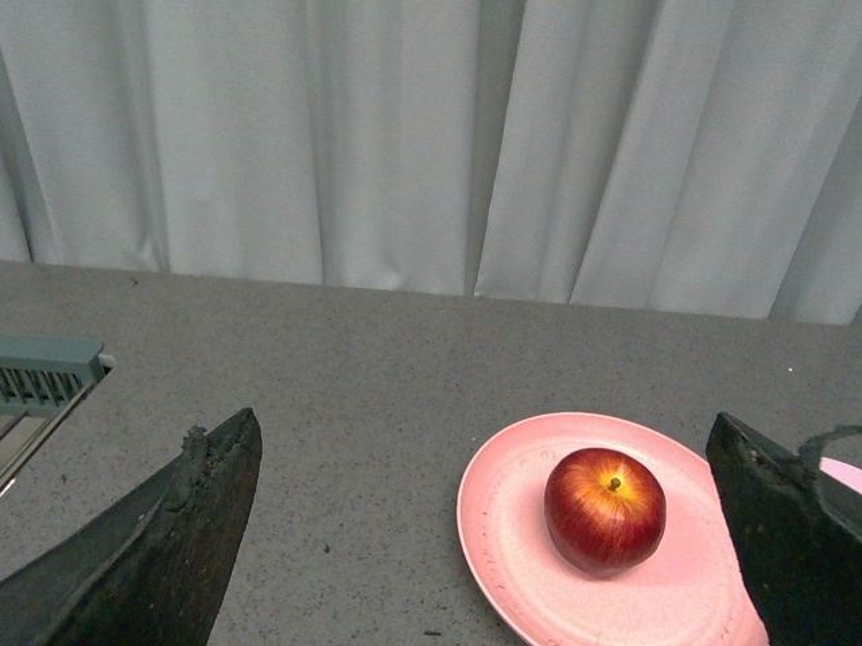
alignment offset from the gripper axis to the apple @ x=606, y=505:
Right by 10.5 cm, then down by 20.4 cm.
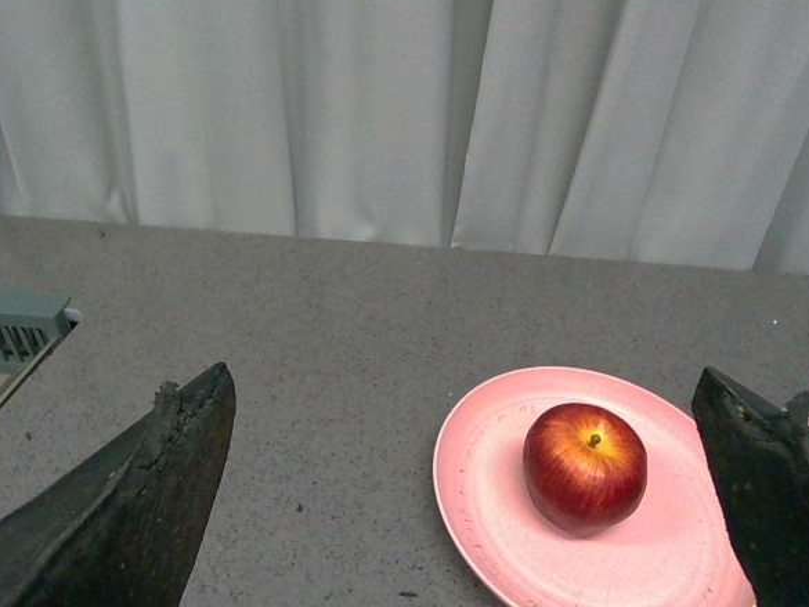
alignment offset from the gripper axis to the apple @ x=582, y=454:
Right by 10.1 cm, then down by 20.2 cm.
